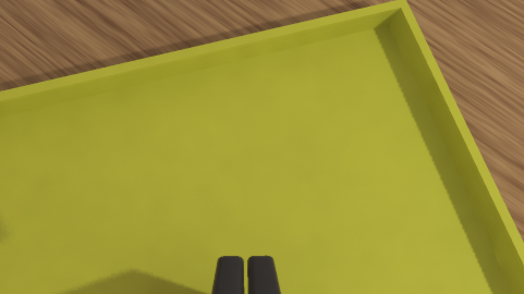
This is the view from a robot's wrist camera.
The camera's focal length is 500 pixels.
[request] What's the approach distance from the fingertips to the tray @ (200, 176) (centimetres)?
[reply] 10.7 cm
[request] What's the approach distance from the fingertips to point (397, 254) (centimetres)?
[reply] 9.0 cm
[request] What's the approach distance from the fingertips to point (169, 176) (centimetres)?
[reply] 10.6 cm
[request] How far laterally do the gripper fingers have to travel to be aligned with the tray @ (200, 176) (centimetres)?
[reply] 1.9 cm left
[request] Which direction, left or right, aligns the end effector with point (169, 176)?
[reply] Left
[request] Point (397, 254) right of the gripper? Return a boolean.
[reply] True
